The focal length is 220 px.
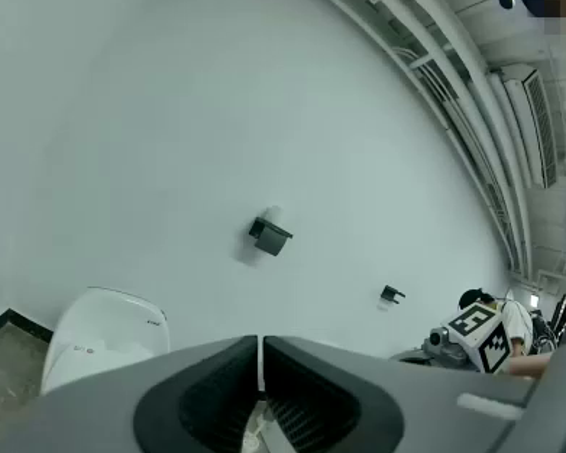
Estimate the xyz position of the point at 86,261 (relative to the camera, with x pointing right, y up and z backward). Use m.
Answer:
(-0.918, -0.162, -0.781)

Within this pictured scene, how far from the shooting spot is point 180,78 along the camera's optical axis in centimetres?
85.6

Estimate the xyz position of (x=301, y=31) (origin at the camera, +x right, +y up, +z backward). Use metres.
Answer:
(0.142, 1.178, -1.069)

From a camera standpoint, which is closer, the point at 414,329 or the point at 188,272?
the point at 188,272

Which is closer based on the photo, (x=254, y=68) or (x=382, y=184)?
(x=254, y=68)

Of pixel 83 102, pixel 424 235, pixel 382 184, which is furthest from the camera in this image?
pixel 424 235

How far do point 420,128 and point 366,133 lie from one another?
648 millimetres

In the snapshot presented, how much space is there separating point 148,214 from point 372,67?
170.2 cm

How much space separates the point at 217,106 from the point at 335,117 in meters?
0.681

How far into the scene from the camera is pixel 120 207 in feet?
2.723

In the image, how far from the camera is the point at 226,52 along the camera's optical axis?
92.3cm

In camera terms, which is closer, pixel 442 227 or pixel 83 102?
pixel 83 102

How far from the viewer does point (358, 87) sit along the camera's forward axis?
1.270m

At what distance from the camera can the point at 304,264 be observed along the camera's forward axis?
1.258m

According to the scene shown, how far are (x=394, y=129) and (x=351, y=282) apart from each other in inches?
44.41

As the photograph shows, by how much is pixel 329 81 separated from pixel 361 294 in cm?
141.2

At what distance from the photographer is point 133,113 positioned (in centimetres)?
79.6

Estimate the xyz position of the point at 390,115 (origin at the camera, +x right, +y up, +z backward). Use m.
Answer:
(0.775, 0.791, -1.407)

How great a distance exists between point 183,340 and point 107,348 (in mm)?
490

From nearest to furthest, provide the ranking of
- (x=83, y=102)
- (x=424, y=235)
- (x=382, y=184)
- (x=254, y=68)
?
(x=83, y=102) < (x=254, y=68) < (x=382, y=184) < (x=424, y=235)

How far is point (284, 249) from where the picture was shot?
119.2 centimetres

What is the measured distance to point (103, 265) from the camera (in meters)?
0.819

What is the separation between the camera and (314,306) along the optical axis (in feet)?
4.378
